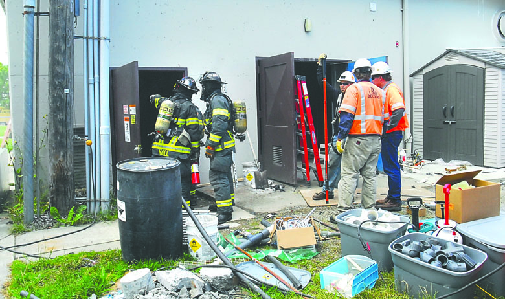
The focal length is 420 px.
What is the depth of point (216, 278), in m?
3.518
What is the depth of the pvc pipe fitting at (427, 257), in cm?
318.4
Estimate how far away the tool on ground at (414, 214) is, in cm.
393.0
